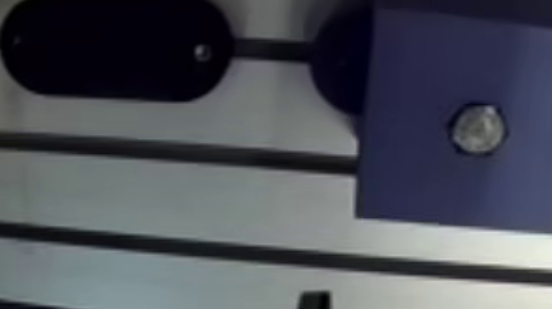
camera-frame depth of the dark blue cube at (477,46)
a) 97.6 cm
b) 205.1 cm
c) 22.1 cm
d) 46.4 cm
c
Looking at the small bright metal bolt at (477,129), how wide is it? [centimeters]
1.8 cm.
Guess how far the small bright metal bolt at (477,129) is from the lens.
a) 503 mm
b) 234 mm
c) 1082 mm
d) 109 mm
b
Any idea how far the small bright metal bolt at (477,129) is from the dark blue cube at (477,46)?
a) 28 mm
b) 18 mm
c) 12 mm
a
